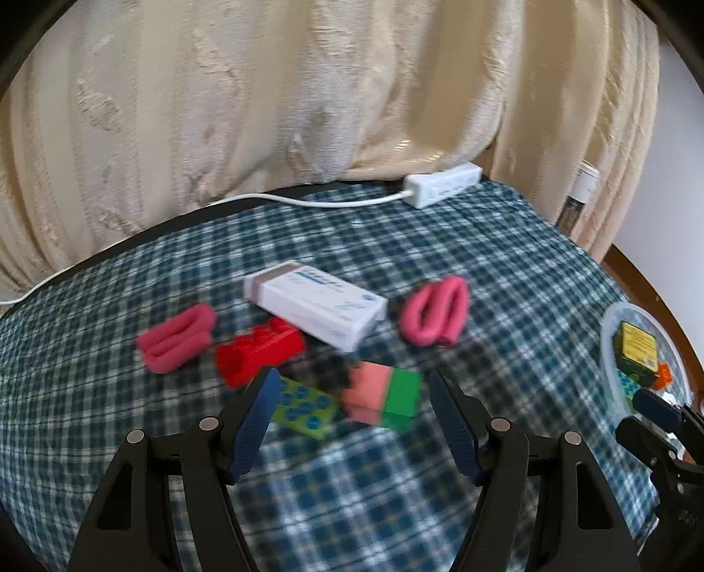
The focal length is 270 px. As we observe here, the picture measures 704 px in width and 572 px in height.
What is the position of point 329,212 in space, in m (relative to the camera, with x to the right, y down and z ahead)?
(-0.032, -0.115, 0.352)

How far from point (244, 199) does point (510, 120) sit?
1.804 ft

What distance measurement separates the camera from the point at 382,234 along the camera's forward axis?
32.2 cm

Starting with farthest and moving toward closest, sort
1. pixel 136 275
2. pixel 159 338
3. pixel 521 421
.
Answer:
pixel 136 275, pixel 159 338, pixel 521 421

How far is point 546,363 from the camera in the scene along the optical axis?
0.20m

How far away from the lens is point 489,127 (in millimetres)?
302

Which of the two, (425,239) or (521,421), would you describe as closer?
(521,421)

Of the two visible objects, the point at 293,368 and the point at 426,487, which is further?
the point at 293,368

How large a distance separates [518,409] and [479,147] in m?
0.35

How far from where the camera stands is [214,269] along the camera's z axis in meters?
0.27

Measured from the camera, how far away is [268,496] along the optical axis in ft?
0.44

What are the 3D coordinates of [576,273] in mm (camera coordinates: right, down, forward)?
(320, -36, 290)

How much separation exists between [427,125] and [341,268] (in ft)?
0.90

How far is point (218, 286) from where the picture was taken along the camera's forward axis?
0.839 feet

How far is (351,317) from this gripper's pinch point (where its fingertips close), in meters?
0.06

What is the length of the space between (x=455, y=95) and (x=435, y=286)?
29.2cm

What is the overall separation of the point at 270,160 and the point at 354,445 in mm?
356

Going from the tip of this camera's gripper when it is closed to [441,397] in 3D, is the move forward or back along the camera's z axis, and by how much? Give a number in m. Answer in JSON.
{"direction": "back", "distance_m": 0.030}

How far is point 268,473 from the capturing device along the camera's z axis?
0.14 metres

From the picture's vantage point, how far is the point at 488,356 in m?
0.21

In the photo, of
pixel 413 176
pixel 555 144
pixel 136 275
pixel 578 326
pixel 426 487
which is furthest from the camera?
pixel 555 144

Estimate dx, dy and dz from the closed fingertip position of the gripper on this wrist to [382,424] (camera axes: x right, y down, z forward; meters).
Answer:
(0.020, 0.049, 0.035)

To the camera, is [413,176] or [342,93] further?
[413,176]

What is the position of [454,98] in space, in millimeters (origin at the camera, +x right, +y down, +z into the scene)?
(145, -285, 290)

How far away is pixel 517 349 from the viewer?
21.4cm

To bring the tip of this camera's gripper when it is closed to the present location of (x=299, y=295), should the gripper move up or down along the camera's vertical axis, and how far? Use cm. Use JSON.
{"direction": "up", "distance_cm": 3.7}

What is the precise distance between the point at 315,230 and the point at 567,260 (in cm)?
37.1
